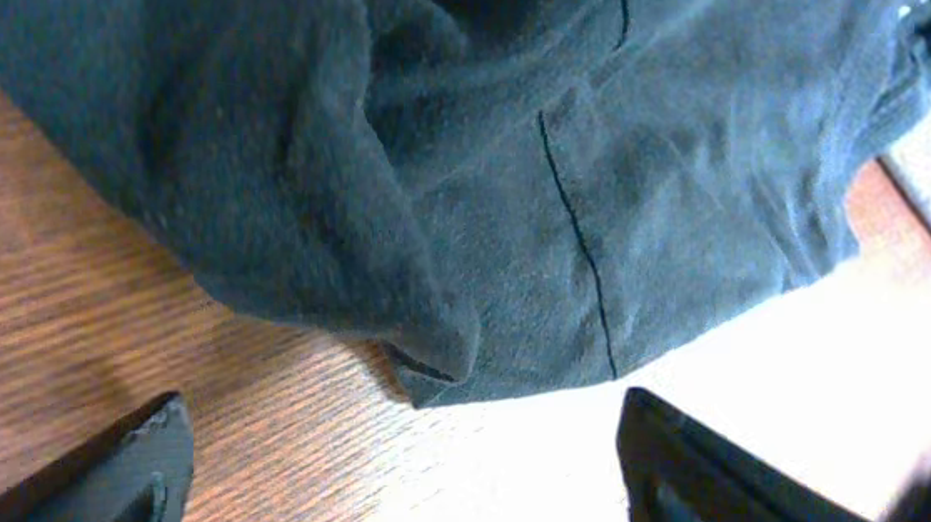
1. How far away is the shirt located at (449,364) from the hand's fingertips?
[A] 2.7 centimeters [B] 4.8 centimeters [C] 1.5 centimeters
[C] 1.5 centimeters
